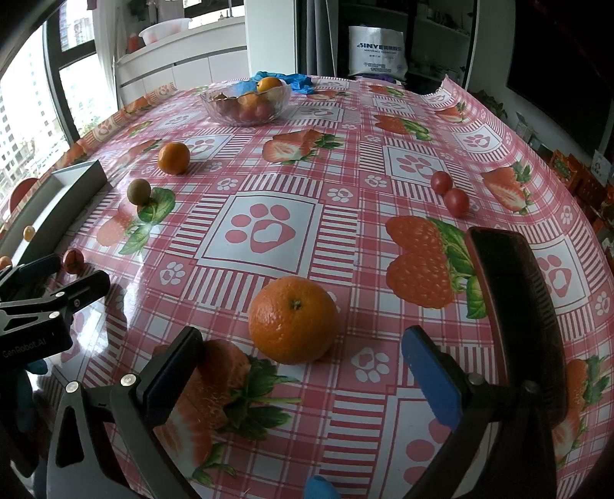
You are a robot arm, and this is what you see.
**Question:** Determine whether pixel <485, 256> is located at a distance greater than 9.2 cm from the camera.
A: No B: Yes
**Answer:** B: Yes

**Question:** How far off is pixel <209, 366> from whoever took this picture?
A: 10.1 cm B: 21.0 cm
**Answer:** A: 10.1 cm

**Question:** Pixel <444, 215> nearer to the lens than pixel <495, 310>?
A: No B: Yes
**Answer:** A: No

**Question:** Tell me how far into the scene pixel <146, 276> sits, measured from the camera.
A: 13.4 cm B: 3.8 cm C: 8.8 cm D: 5.8 cm
**Answer:** A: 13.4 cm

**Question:** Please report the distance between the lens and pixel <342, 300>.
A: 12.4 cm B: 5.8 cm
**Answer:** A: 12.4 cm

